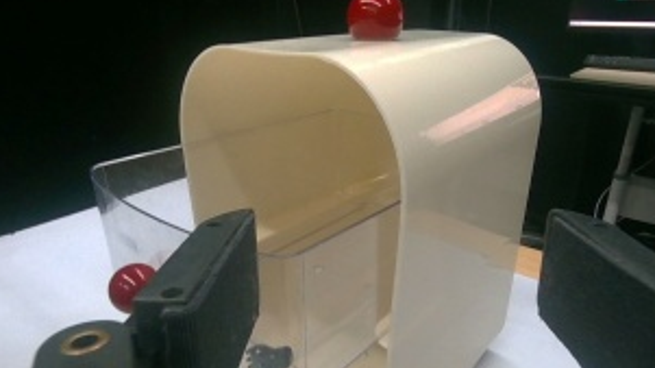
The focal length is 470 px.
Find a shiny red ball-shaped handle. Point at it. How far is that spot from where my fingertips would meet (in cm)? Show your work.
Where the fingertips would meet: pixel (387, 238), depth ≈ 11.2 cm
Shiny red ball-shaped handle: pixel (375, 7), depth ≈ 20.8 cm
Ahead = object depth - fingertip depth = 20.8 - 11.2 = 9.6 cm
Right of the fingertips ≈ 0.3 cm
Down from the fingertips ≈ -9.6 cm
Distance = √(ahead² + right² + down²) = √(9.6² + 0.3² + (-9.6)²) = 13.6 cm
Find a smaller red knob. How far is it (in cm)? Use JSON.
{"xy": [131, 277], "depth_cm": 15.8}
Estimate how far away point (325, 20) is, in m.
1.46
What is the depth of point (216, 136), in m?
0.24
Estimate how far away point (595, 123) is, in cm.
172.1
